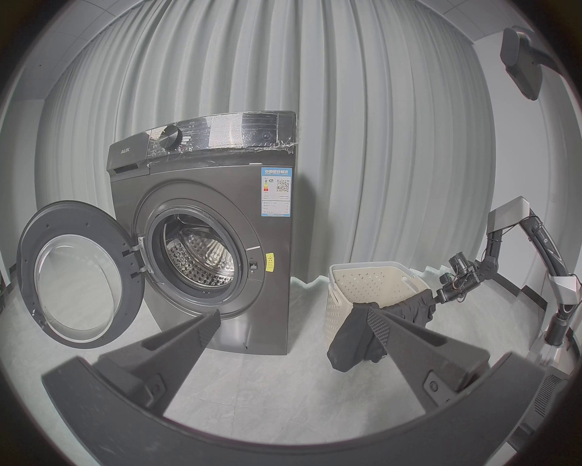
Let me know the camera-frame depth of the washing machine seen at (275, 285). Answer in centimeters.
43.5

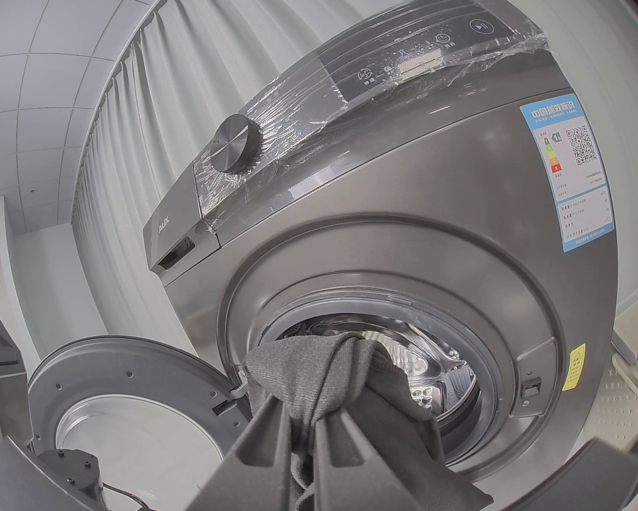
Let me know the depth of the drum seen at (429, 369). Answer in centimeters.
48.7

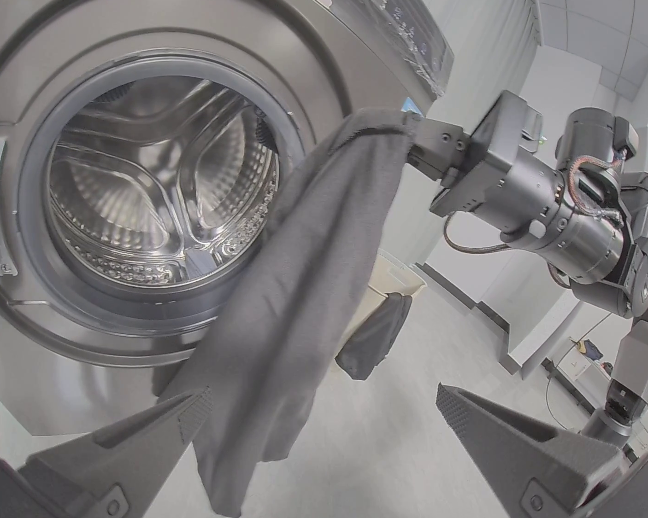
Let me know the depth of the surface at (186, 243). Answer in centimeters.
54.7

